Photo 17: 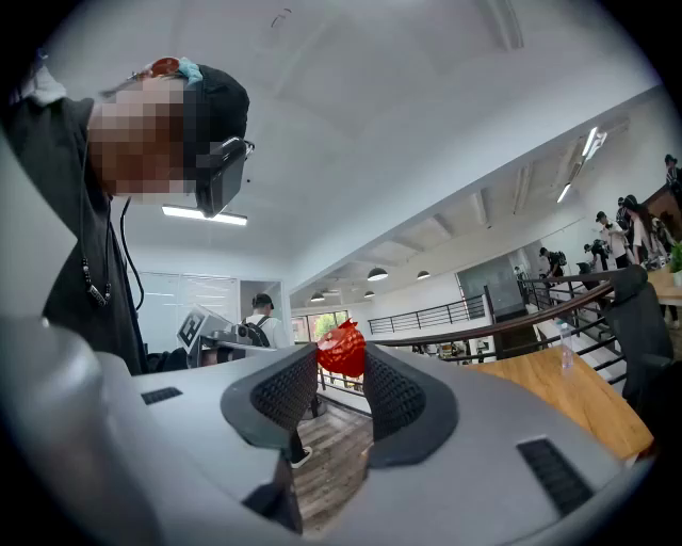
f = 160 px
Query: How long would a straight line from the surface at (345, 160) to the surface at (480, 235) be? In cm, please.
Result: 514
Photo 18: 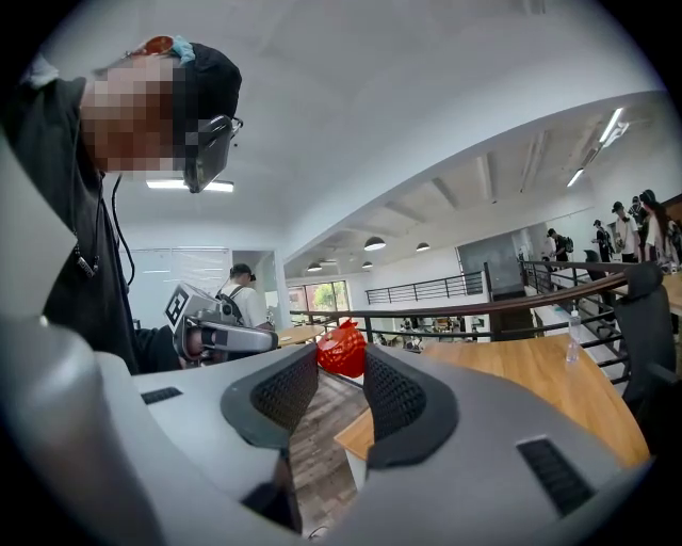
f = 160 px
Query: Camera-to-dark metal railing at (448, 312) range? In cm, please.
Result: 105
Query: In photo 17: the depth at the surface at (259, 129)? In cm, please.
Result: 148
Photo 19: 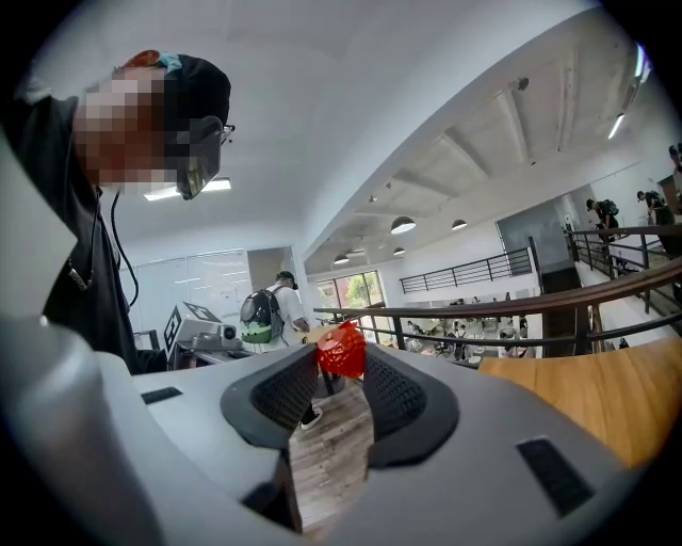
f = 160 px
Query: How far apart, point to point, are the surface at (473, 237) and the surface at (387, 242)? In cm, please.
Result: 309
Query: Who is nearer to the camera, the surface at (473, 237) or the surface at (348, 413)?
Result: surface at (348, 413)
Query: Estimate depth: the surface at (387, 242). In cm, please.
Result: 617
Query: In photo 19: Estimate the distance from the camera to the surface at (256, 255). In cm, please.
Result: 264
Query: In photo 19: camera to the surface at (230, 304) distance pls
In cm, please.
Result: 219
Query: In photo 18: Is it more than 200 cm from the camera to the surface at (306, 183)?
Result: Yes.
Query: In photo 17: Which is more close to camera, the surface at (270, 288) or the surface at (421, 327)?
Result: surface at (270, 288)
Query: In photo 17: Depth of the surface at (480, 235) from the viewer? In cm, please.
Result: 437
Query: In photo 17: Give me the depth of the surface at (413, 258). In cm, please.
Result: 613
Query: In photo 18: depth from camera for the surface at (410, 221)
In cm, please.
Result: 505
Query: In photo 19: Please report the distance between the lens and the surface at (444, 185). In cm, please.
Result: 358
